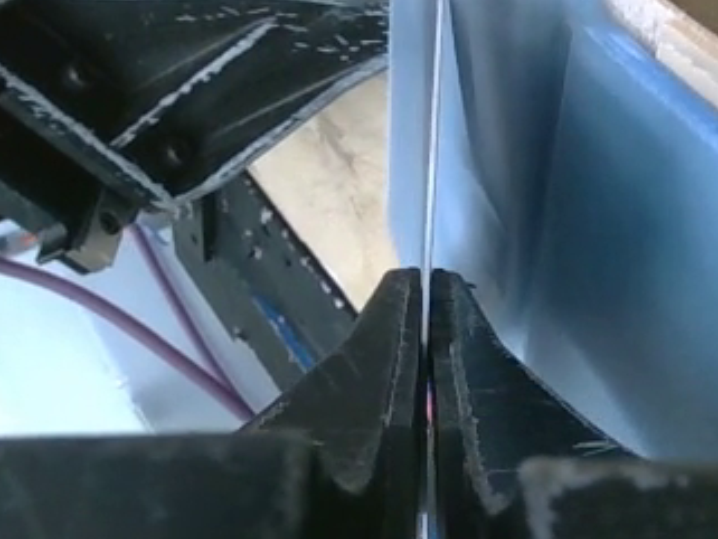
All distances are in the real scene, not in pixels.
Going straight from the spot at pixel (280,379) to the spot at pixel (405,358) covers 321 mm.
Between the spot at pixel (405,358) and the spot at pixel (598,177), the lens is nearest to the spot at pixel (405,358).
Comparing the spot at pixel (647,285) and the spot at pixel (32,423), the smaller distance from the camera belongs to the spot at pixel (647,285).
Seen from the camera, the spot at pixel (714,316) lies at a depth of 140 mm.
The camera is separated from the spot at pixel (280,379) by 419 mm.
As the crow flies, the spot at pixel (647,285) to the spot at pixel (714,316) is 14 mm.
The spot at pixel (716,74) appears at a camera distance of 127 mm.
